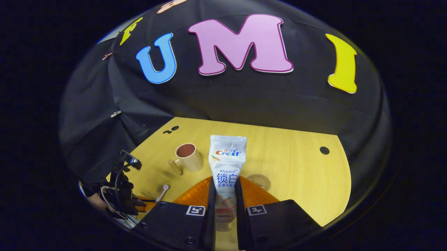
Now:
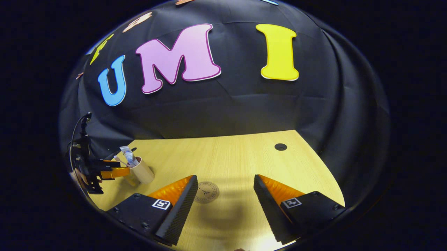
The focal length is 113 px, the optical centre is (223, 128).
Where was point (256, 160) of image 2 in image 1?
[303, 160]
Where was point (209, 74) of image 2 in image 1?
[281, 69]
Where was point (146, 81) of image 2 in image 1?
[205, 62]
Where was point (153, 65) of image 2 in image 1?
[215, 46]
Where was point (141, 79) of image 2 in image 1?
[198, 59]
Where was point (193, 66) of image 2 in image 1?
[264, 57]
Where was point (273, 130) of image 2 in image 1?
[319, 132]
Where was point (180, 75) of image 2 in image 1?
[248, 62]
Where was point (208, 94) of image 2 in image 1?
[274, 87]
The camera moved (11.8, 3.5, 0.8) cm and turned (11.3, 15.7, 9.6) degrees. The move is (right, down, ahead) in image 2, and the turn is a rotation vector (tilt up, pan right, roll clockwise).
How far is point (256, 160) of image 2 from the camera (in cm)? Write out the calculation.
Match in image 1: (303, 160)
Lens distortion: too large to triangulate
Estimated depth: about 38.0 cm
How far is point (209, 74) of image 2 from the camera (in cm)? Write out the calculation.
Match in image 1: (281, 69)
Lens distortion: too large to triangulate
Estimated depth: about 37.3 cm
